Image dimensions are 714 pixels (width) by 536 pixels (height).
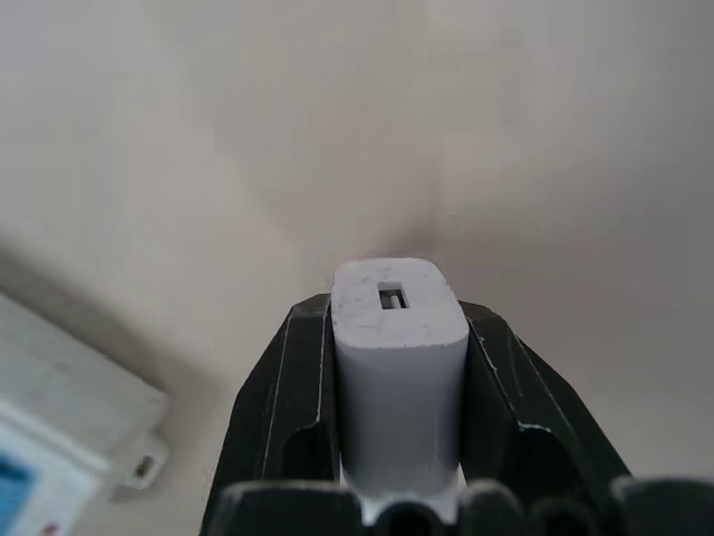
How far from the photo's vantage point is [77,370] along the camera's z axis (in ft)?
0.451

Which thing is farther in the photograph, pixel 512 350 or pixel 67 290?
pixel 67 290

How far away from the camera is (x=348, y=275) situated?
0.087m

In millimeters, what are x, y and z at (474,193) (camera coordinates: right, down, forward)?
(33, -19, 117)

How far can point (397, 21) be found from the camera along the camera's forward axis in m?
0.103

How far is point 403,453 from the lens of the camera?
0.075 metres

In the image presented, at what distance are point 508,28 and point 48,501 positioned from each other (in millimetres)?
175

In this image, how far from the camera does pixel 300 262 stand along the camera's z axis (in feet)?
0.412

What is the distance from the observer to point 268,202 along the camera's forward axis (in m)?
0.121

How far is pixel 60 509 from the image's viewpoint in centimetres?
12.4

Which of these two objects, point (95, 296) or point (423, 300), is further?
point (95, 296)

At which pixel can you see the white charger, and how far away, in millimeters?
(398, 336), 70 millimeters

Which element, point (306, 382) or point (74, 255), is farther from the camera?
point (74, 255)

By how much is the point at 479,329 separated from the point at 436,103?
0.062 meters

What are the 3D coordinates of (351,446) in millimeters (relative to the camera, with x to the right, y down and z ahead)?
(0, 31, 75)

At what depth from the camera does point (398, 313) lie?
76 millimetres

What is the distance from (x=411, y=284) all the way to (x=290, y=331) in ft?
0.081

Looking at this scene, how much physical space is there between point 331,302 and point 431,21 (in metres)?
0.072
